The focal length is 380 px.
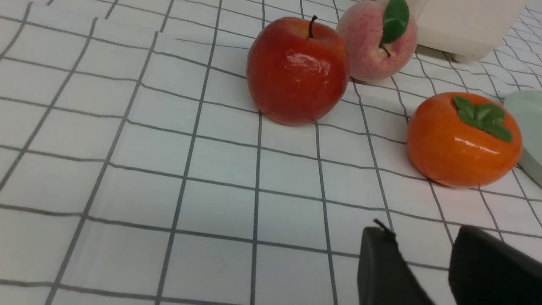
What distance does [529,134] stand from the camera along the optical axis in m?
0.37

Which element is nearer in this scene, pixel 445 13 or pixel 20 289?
pixel 20 289

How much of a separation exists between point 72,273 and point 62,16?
0.769 ft

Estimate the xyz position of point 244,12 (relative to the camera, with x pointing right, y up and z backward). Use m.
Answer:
(-0.033, 0.165, -0.438)

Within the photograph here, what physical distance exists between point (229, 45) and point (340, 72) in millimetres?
152

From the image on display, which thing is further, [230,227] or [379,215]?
[379,215]

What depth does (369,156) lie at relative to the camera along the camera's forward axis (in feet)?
1.04

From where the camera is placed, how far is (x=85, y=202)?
0.21 meters

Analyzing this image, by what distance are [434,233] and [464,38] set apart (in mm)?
255

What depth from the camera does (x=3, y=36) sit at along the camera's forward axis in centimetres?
28.7

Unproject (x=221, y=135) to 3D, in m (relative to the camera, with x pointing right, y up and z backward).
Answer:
(-0.039, 0.016, -0.285)

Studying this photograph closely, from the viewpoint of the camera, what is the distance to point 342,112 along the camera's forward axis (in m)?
0.35

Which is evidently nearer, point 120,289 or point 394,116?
point 120,289

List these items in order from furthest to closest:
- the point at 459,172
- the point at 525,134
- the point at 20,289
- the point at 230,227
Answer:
the point at 525,134 → the point at 459,172 → the point at 230,227 → the point at 20,289

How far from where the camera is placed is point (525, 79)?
502 mm

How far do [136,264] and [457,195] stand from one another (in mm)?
246

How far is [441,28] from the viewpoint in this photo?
415 millimetres

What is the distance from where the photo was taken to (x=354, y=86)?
1.243ft

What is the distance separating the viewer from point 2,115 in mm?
238

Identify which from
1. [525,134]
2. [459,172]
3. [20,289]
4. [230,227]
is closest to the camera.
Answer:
[20,289]

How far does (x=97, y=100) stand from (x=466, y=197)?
29.3 cm

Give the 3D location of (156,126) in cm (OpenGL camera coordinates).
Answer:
(-8.4, 2.2, -27.3)

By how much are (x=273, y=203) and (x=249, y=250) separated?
41 millimetres
